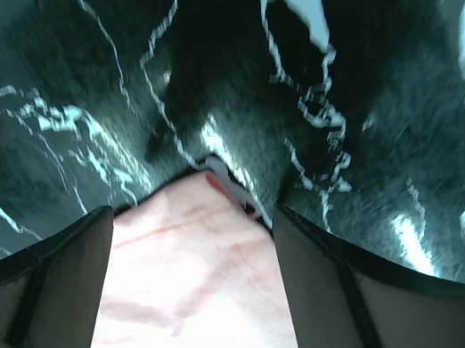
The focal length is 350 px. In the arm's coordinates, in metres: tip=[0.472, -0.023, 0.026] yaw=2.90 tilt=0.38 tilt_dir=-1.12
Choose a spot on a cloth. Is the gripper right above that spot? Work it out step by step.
Cloth: at (193, 307)
Spot straight below the gripper: (199, 196)
Offset right in the image ~ -0.004 m
Offset up in the image ~ -0.091 m
Image right, in the arm's axes = (cos(yaw), sin(yaw)) = (cos(2.90), sin(2.90)) = (-0.971, 0.239)
Image up, in the arm's axes = (-sin(yaw), cos(yaw)) = (-0.239, -0.971)
Move = offset right * image right + offset up * image up = -0.004 * (-0.971, 0.239) + (-0.091) * (-0.239, -0.971) = (0.026, 0.087) m
Target = tip + move = (0.472, -0.023) + (0.026, 0.087) = (0.498, 0.064) m
Length of the move = sqrt(0.026**2 + 0.087**2) = 0.091 m
Lined up (within 0.02 m)? 0.091 >= 0.02, so no
